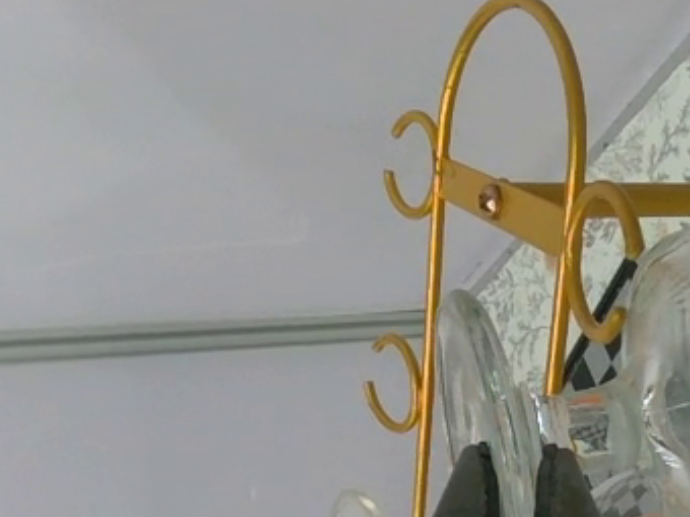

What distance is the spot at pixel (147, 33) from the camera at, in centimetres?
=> 63.0
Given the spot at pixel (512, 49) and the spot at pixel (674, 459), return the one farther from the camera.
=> spot at pixel (512, 49)
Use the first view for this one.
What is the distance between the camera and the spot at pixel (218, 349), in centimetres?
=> 110.7
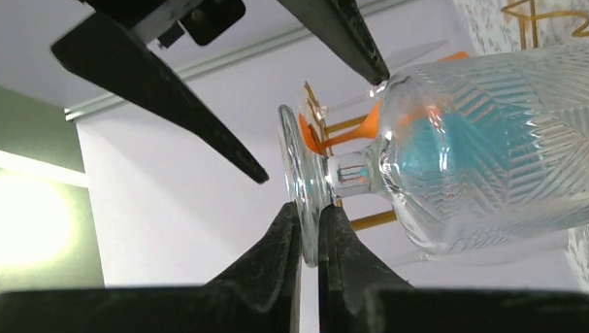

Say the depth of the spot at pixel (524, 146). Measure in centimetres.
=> 11.5
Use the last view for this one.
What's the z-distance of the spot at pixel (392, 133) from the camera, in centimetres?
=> 13.1
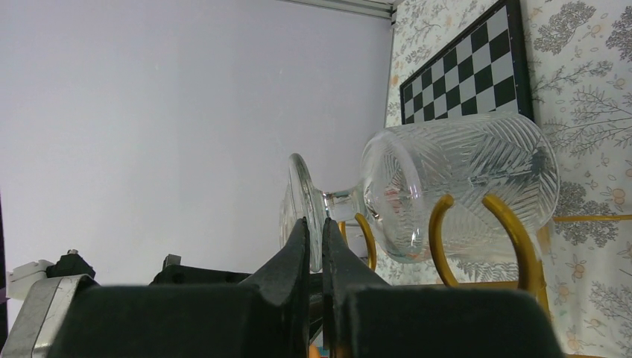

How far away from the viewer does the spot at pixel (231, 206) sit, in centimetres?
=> 88.4
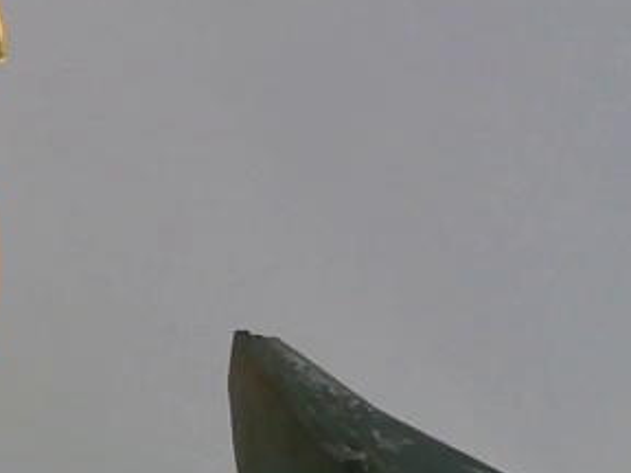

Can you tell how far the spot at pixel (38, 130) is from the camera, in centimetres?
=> 63.8
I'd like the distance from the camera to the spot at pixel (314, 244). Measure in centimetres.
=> 67.1
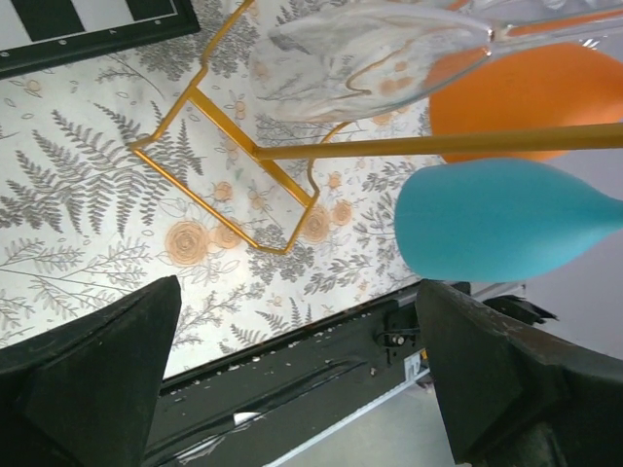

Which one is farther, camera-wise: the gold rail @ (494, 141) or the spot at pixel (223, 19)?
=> spot at pixel (223, 19)
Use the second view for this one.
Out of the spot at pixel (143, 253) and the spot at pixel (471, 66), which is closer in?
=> spot at pixel (471, 66)
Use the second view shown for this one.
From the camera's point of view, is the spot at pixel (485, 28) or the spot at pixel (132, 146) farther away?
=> spot at pixel (132, 146)
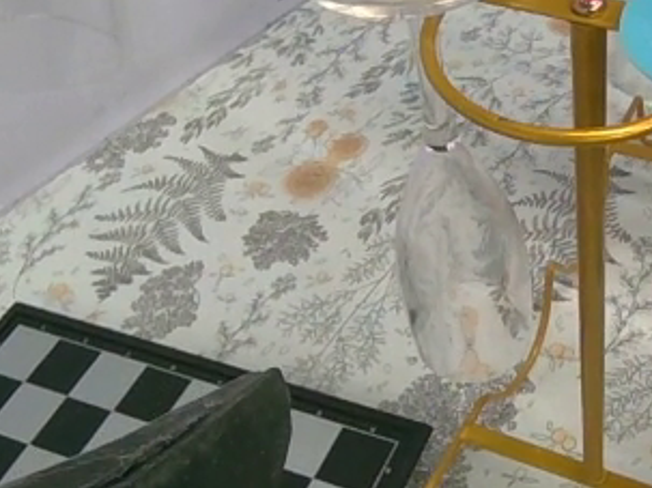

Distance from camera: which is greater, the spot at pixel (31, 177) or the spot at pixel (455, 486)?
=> spot at pixel (31, 177)
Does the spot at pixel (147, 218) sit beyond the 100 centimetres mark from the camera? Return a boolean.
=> false
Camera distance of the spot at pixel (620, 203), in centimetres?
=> 62.6
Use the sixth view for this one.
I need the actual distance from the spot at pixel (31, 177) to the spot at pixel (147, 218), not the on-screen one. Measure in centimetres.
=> 12.3
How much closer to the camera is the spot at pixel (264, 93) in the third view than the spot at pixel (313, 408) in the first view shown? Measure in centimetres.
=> 25.0
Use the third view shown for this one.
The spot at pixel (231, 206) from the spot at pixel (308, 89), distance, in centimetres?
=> 38.3
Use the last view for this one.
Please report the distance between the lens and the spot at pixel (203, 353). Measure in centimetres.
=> 64.1
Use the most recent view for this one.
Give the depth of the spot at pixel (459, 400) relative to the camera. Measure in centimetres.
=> 55.9
